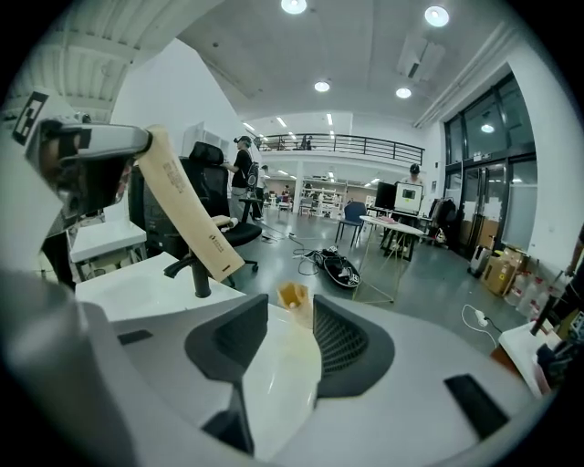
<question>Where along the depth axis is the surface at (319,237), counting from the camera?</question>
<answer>Relative to the camera, the surface at (319,237) sits at a depth of 269.4cm.</answer>
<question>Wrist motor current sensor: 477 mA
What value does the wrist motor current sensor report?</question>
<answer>The wrist motor current sensor reports 477 mA.</answer>
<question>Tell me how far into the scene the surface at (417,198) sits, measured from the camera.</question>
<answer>Measured from the camera, the surface at (417,198) is 166.2cm away.</answer>
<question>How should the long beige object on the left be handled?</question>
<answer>It should be gripped gently and steadily, as it appears to be a light box that could be crushed.</answer>
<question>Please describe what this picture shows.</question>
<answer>The picture is a wide-angle view over a gripper's dark fingers into a bright indoor workspace with a long beige box held up at the left, office chairs, tables, people in the background and a railed upper level.</answer>
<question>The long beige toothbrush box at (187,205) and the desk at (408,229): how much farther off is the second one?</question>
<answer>With the long beige toothbrush box at (187,205) set to zero depth, the desk at (408,229) sits at 68.6cm.</answer>
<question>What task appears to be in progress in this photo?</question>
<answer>A long beige box appears to be being handled with grippers above a white work surface.</answer>
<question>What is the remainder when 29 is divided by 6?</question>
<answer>The remainder is 5.</answer>
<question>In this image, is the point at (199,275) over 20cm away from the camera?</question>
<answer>Yes</answer>
